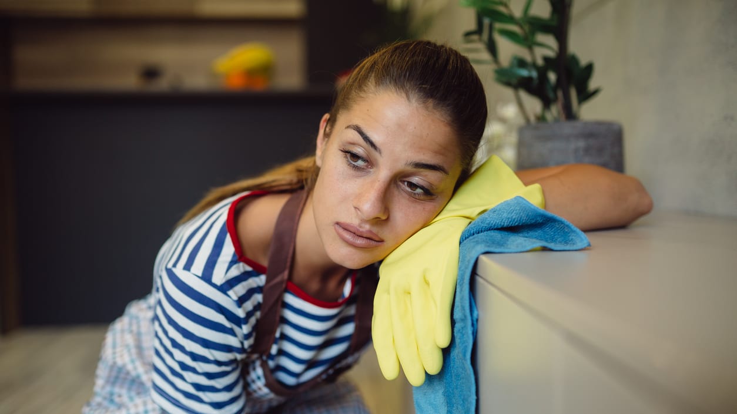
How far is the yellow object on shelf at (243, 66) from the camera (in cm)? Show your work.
Endpoints: (212, 65), (274, 65)
Actual span ≈ 30.7 cm
Span in the image = 274 - 212 = 62 px
Focal length ≈ 520 px
Depth = focal length * actual span / span in the image = 520 * 30.7 / 62 = 257.5 cm
